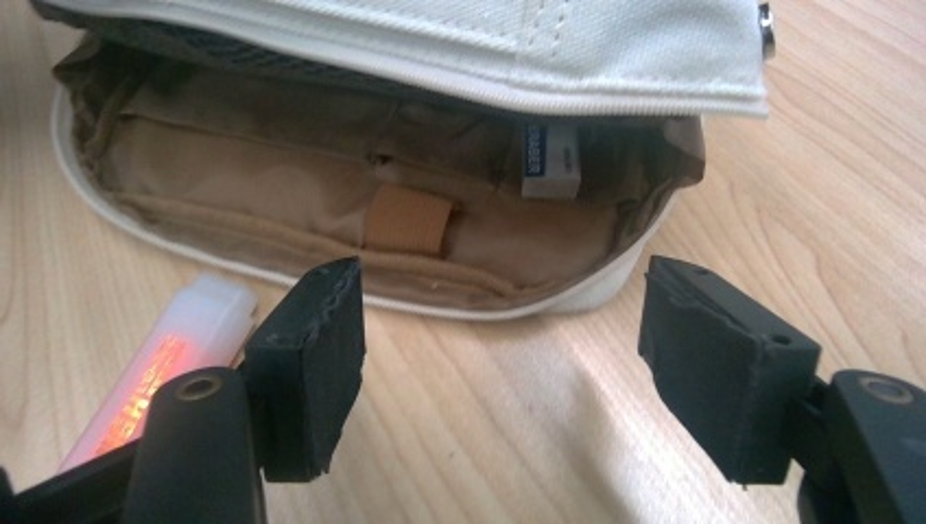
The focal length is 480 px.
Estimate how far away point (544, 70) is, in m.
0.099
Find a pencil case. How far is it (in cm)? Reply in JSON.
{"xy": [450, 138], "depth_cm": 17.2}
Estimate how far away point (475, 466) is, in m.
0.130
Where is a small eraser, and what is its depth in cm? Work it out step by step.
Location: (551, 180)
Endpoints: (551, 125), (551, 197)
Size in pixels = 197 - 125 = 72 px
Physical size: about 2.5 cm
Distance = focal length * physical size / size in pixels = 480 * 2.5 / 72 = 16.7 cm
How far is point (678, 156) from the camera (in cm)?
14.3
